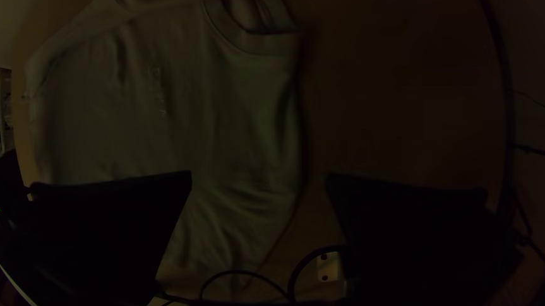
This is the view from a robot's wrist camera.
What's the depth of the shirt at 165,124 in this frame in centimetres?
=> Approximately 22.3 cm.
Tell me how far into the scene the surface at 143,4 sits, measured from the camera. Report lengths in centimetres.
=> Approximately 17.6 cm.
